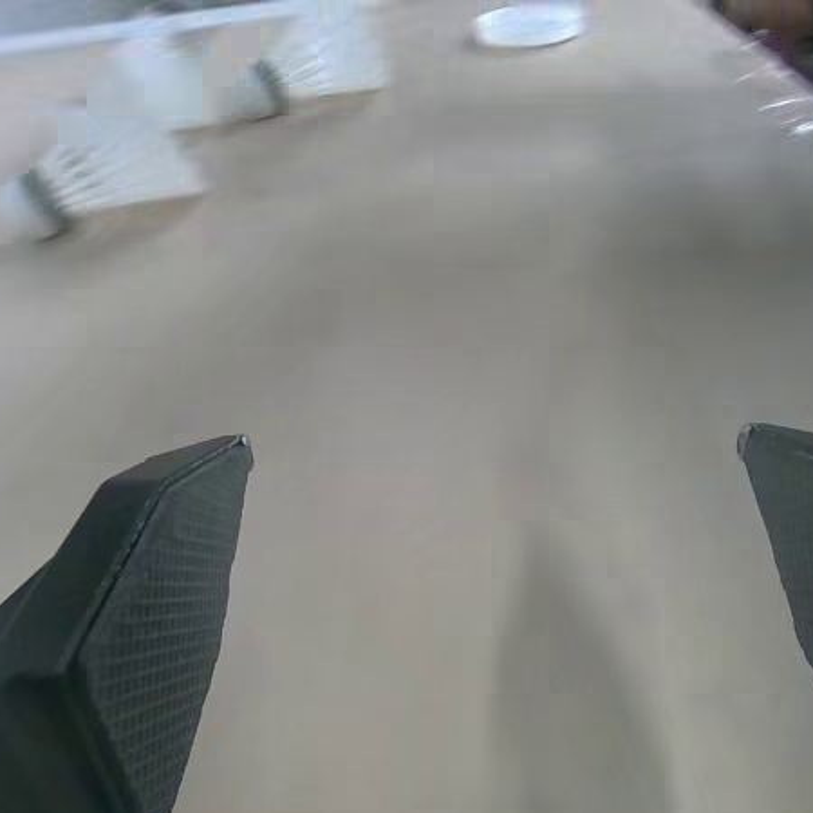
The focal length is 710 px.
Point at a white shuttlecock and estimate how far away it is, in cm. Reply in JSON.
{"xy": [111, 161], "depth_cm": 28.7}
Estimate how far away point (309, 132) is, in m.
0.397
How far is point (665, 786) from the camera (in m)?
0.114
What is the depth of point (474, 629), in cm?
14.1
